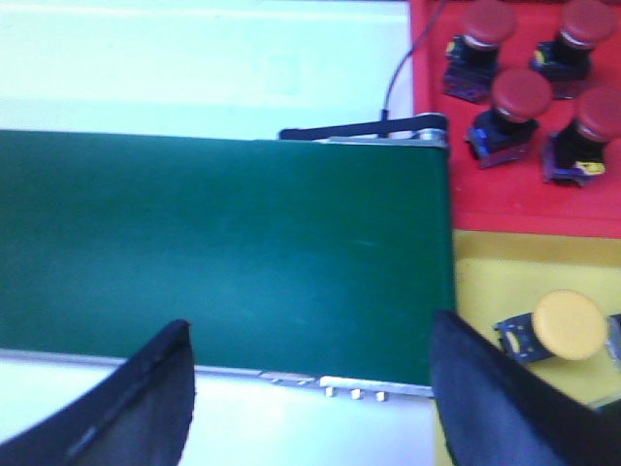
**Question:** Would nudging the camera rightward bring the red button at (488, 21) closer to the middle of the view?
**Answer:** Yes

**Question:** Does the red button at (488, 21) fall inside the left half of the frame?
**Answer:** No

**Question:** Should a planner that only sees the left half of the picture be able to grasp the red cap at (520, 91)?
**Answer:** No

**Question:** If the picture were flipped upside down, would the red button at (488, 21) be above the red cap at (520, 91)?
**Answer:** No

